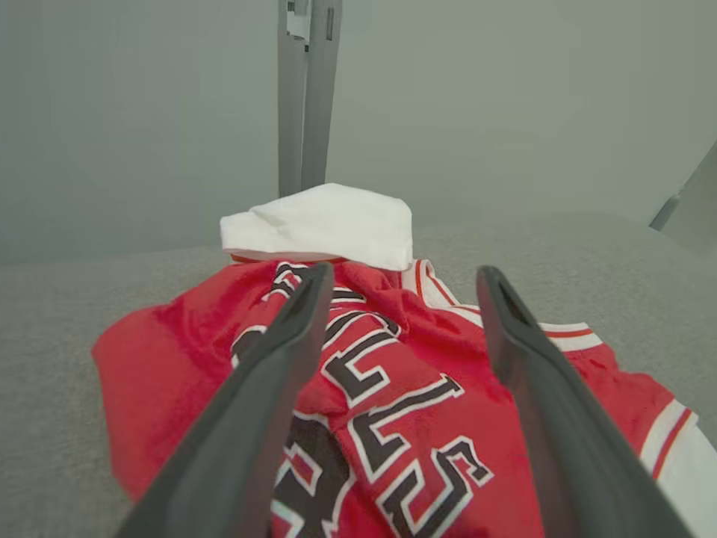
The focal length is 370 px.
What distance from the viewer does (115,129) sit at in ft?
1.476

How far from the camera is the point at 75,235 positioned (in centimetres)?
51.8

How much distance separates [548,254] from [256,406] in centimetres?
34.8

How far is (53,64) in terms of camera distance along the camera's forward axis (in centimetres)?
39.0

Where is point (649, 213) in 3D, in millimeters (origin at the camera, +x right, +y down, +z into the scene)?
(808, -154, 929)

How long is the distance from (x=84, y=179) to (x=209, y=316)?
42.2cm

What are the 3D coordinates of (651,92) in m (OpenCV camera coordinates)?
(0.590, -0.357, 0.659)

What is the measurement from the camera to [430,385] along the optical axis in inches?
6.19

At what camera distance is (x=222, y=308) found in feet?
0.625

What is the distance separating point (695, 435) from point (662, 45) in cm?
73.8

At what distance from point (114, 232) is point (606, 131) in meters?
0.901

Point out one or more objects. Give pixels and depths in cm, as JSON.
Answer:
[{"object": "grey metal post", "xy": [308, 96], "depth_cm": 49.9}]

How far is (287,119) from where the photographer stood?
50.8cm

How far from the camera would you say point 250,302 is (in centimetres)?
19.2

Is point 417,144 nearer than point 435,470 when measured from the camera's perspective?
No

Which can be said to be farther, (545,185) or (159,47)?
(545,185)

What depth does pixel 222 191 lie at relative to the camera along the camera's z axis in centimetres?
54.3

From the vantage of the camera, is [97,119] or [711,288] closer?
[711,288]
